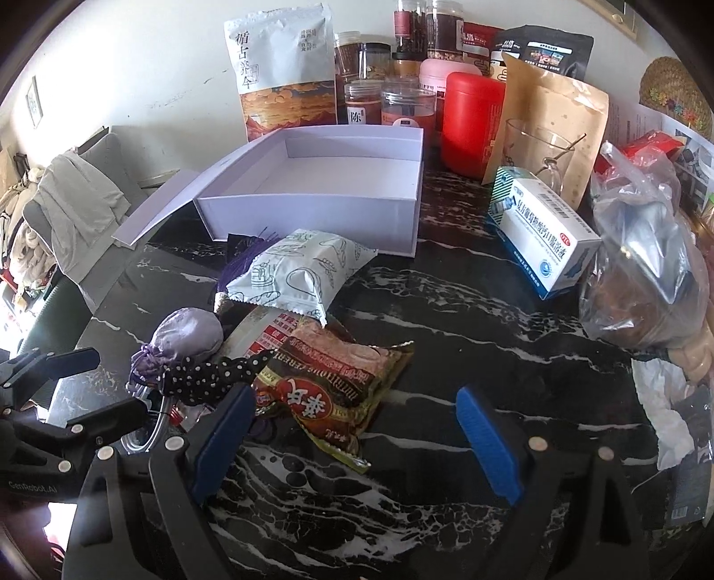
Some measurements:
Q: Please compare point x=200, y=131 and point x=395, y=524 and say which is nearer to the camera.
A: point x=395, y=524
Q: Estimate the camera's range to point x=471, y=268. I need it in m.
A: 0.237
Q: Is point x=318, y=186 less than 0.21 m out from the lens? Yes or no?
A: No.
